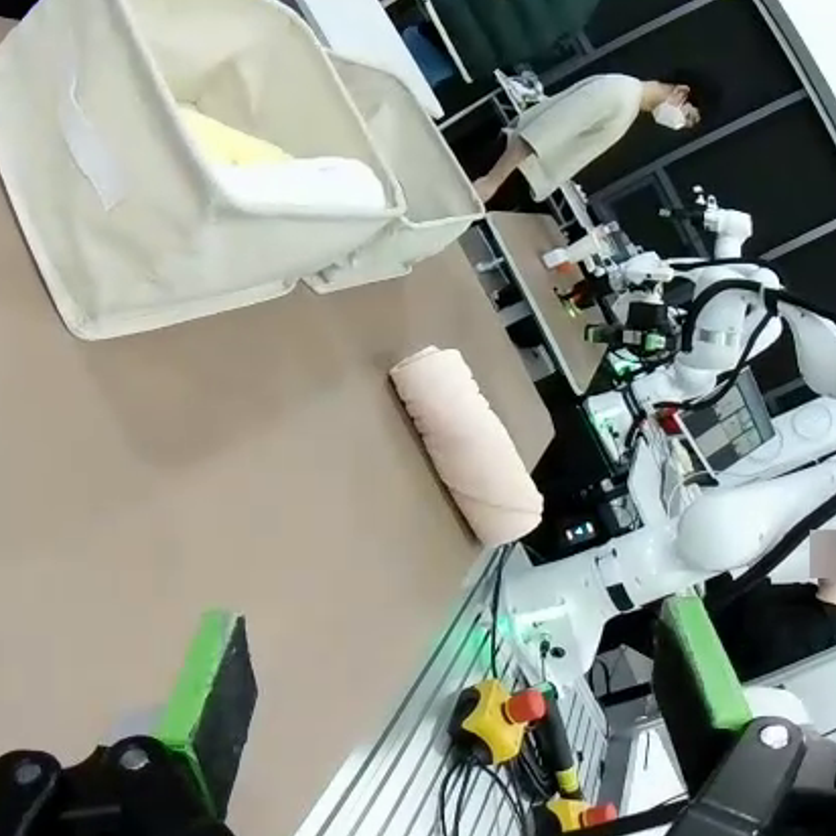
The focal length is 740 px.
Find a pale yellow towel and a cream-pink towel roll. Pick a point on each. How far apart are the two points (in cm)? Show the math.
Pale yellow towel: pixel (232, 136), depth ≈ 52.6 cm
Cream-pink towel roll: pixel (465, 439), depth ≈ 72.6 cm
Gap in the image plane ≈ 30.2 cm
Depth gap = 72.6 - 52.6 = 20.0 cm
Distance = √(gap in the image plane² + depth gap²) = √(30.2² + 20.0²) = 36.2 cm
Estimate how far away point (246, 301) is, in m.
0.569
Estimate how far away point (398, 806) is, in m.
0.676
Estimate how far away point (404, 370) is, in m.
0.730
